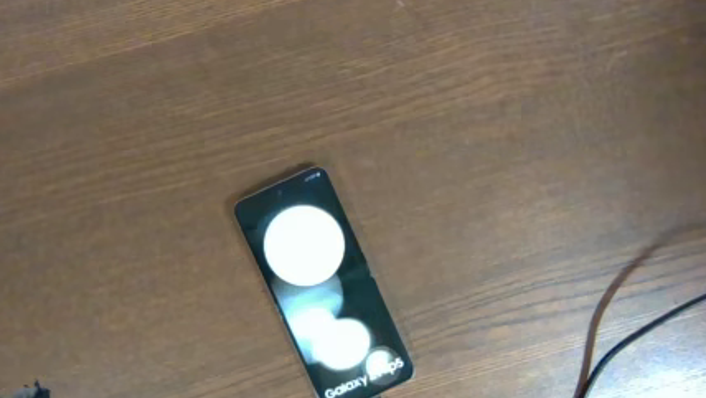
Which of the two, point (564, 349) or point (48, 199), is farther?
point (564, 349)

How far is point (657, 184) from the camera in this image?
0.408 m

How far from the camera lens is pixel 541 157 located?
40.2 centimetres

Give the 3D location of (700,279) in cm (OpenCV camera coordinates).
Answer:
(25.3, 6.0, 40.7)

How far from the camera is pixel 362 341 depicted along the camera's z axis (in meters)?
0.375

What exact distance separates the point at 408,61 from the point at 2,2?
11.63 inches

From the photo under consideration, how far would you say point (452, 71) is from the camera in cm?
40.0

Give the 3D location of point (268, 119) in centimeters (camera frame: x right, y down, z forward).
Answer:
(-6.2, -5.6, 38.6)

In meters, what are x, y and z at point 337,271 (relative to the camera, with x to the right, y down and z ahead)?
(-0.012, 0.052, 0.377)

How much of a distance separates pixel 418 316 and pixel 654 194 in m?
0.194

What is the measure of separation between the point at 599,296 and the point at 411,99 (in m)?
0.198

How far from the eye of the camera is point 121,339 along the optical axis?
36.6 centimetres

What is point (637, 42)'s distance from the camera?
41.4cm

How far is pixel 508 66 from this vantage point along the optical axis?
0.404m

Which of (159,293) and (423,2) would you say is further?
(423,2)

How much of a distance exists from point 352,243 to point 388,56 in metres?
0.137

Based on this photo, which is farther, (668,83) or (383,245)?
(668,83)

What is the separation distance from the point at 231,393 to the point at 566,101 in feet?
1.054

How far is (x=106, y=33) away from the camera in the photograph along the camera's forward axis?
1.246ft

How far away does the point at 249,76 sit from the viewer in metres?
0.387

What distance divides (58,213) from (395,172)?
244 millimetres
